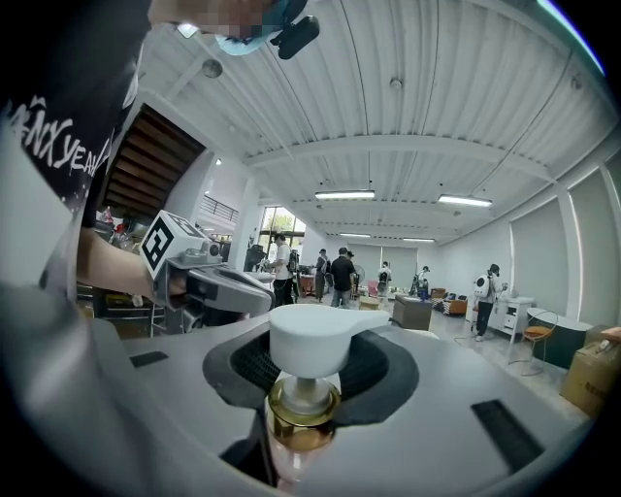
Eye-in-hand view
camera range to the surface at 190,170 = 8 feet
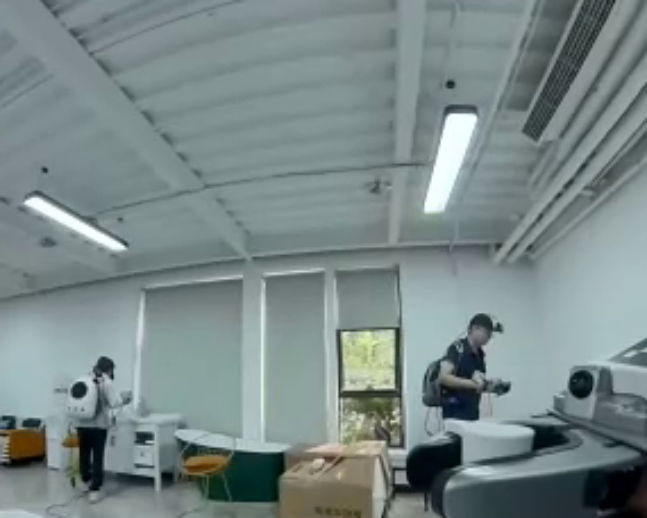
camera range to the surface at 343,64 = 7 feet
